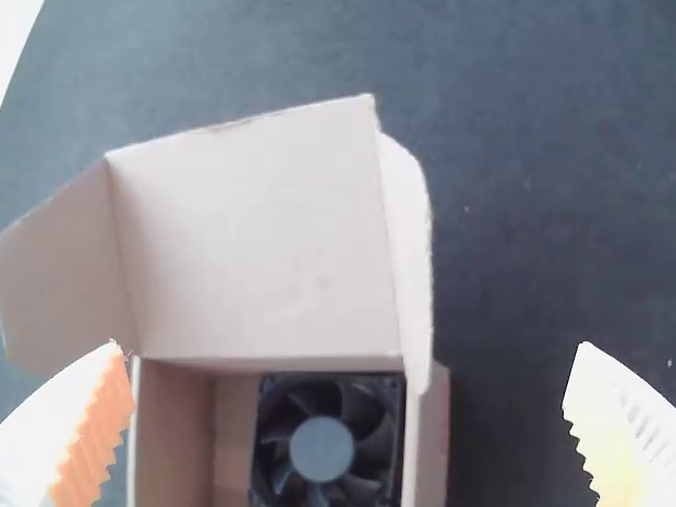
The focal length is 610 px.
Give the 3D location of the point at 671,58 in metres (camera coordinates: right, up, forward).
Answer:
(0.257, 0.154, 0.371)

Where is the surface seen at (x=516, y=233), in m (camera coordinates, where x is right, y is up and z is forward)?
(0.116, 0.013, 0.379)

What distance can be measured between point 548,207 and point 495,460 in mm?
168

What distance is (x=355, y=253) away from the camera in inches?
11.29

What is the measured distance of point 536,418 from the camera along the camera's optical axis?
33.7 cm

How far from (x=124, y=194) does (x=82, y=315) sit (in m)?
0.075

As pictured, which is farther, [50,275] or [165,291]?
[165,291]

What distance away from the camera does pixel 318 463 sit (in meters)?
0.344

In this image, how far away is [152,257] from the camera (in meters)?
0.330

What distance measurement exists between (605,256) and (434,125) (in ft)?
0.516

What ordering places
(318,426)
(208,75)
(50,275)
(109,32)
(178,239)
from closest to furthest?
(50,275), (178,239), (318,426), (208,75), (109,32)

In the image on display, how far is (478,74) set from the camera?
0.427 metres

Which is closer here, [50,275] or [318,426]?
[50,275]

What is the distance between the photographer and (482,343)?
36.5 centimetres

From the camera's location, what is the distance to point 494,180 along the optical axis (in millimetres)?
396

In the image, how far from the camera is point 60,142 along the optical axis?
591mm

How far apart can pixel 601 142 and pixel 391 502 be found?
27.5 cm

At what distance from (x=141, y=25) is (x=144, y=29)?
0.013 meters

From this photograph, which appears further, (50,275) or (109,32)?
(109,32)

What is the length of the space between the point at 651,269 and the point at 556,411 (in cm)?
11.0

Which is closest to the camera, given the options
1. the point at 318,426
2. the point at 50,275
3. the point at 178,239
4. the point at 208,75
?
the point at 50,275

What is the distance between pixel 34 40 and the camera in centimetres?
71.4

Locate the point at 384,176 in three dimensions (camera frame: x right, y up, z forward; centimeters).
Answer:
(2.0, 3.4, 26.3)
